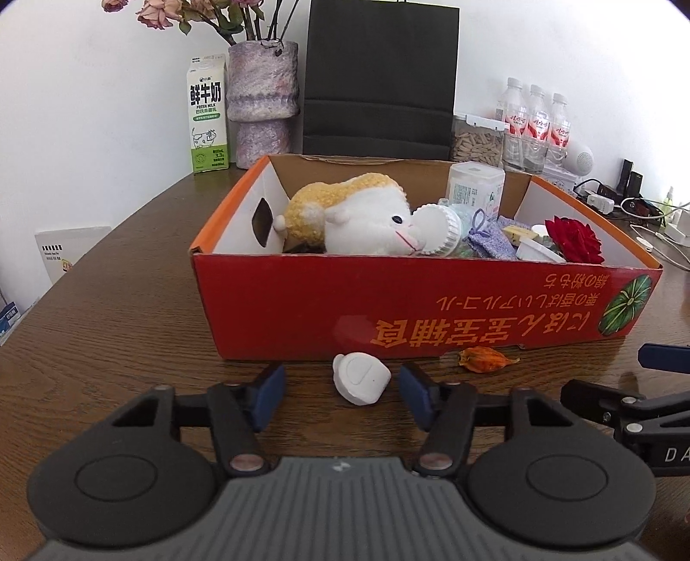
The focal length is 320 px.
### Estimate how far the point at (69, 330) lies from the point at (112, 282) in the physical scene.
Around 2.7 inches.

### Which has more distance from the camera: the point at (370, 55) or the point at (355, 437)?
The point at (370, 55).

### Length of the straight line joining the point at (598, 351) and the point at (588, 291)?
Around 2.7 inches.

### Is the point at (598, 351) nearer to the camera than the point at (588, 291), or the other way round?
The point at (588, 291).

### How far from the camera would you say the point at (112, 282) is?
Around 9.5 inches.

